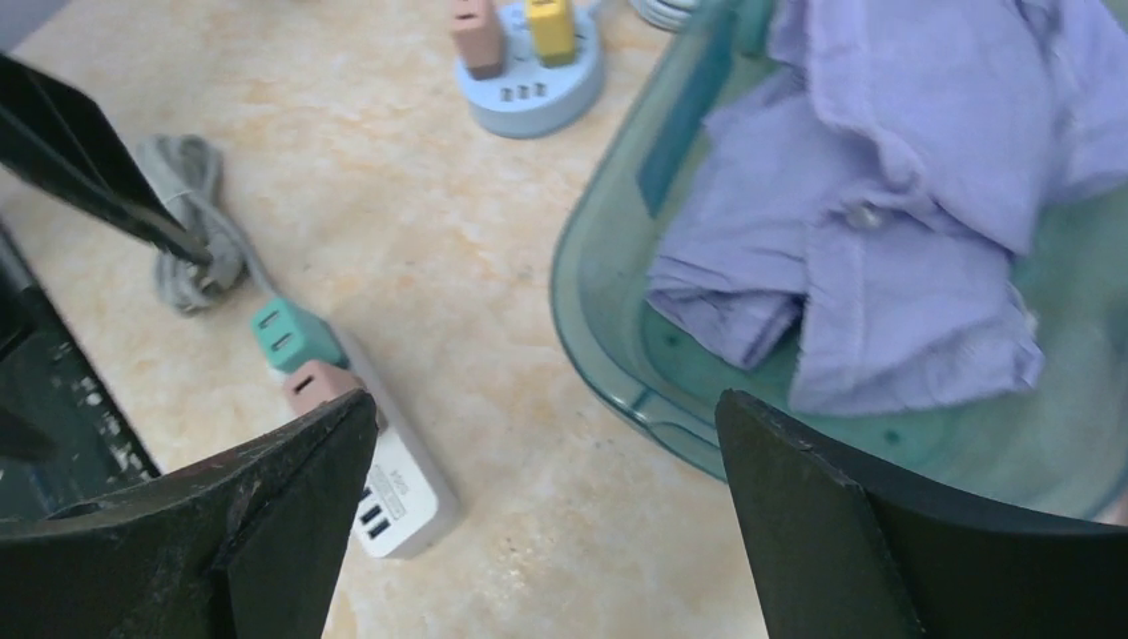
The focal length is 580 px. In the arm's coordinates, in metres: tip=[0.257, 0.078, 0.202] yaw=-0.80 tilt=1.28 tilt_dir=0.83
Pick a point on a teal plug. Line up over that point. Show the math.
Teal plug: pixel (295, 338)
Where the gripper would land: (619, 494)
Gap right in the image ≈ -0.167 m
Gap up in the image ≈ 0.077 m
Image right, in the arm's axes = (cos(yaw), sin(yaw)) = (cos(-0.80), sin(-0.80)) = (0.697, -0.717)
Image up, in the arm's axes = (-sin(yaw), cos(yaw)) = (0.717, 0.697)
Move = gap right × image right + gap up × image up = -0.167 × (0.697, -0.717) + 0.077 × (0.717, 0.697) = (-0.061, 0.173) m
Target = tip + move = (0.257, 0.078) + (-0.061, 0.173) = (0.196, 0.251) m
Distance to move = √((-0.061)² + 0.173²) = 0.183 m
Lined up before the move (within 0.02 m)? 0.183 ≥ 0.02, so no
